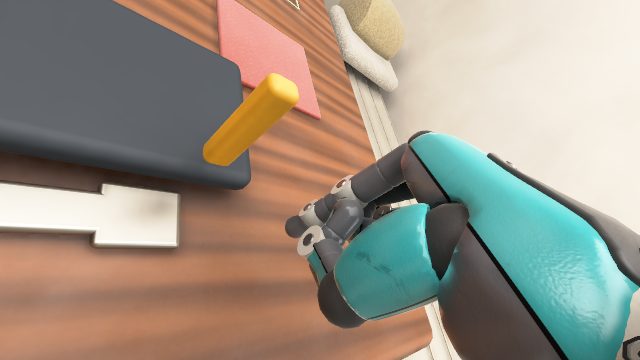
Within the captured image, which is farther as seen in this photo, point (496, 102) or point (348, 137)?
point (496, 102)

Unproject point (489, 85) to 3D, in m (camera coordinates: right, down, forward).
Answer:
(0.815, -0.454, 1.352)

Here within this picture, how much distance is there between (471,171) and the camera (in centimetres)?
6.0

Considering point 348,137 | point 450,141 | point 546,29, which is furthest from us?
point 546,29

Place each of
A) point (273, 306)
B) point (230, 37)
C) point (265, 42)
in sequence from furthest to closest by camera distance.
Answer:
point (265, 42)
point (230, 37)
point (273, 306)

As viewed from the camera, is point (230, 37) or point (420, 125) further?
point (420, 125)

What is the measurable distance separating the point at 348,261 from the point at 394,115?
5.737 ft

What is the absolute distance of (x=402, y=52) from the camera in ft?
5.73

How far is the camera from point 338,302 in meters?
0.07

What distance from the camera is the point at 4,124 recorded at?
0.09 metres

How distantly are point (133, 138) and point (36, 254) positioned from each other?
5.0 cm

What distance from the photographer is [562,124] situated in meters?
1.13

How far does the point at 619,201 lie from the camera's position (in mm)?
982

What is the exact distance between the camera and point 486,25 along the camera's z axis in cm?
141.3

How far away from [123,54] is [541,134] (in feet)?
4.80

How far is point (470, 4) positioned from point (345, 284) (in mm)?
1892

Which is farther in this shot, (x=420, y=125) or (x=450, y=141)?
(x=420, y=125)

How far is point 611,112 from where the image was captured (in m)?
1.04

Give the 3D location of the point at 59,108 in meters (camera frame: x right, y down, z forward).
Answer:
(-0.092, -0.025, 0.099)

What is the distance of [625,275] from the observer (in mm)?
38

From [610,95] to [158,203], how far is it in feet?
4.96

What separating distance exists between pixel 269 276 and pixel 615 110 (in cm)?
144.6

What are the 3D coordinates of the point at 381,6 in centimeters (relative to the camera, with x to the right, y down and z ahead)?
(30.0, -84.6, 137.2)
